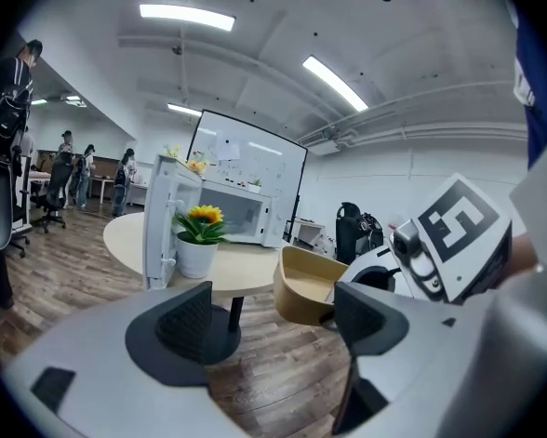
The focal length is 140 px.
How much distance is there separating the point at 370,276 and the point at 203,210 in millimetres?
361

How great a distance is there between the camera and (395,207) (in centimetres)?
213.2

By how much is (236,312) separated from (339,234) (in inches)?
47.71

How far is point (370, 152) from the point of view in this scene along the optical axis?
2.711 metres

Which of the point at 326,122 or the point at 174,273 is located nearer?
the point at 174,273

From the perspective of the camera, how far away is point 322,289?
20.4 cm

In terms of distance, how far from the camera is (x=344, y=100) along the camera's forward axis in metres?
2.220

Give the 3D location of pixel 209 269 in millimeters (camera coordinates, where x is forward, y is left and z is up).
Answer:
(340, 167, -133)

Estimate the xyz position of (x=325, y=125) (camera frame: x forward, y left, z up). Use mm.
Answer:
(3152, -1354, 2470)

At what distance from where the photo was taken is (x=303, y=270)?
0.760 ft

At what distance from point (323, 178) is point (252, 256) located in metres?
3.889

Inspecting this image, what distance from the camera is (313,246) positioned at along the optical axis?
3.658 meters

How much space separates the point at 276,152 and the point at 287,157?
143 millimetres

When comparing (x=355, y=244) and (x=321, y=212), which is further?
(x=321, y=212)

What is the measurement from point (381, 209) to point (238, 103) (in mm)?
4162

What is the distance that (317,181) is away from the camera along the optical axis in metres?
4.023

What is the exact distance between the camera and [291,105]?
2781mm

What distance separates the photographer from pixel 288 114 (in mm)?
3146

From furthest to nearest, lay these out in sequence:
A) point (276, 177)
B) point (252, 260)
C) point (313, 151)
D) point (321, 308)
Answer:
point (313, 151) > point (276, 177) > point (252, 260) > point (321, 308)

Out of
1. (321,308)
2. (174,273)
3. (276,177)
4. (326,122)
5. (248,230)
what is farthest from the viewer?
(326,122)

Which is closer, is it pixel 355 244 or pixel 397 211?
pixel 355 244

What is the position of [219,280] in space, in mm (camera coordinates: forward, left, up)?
(334, 140, -159)

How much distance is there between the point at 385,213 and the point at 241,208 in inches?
109.69
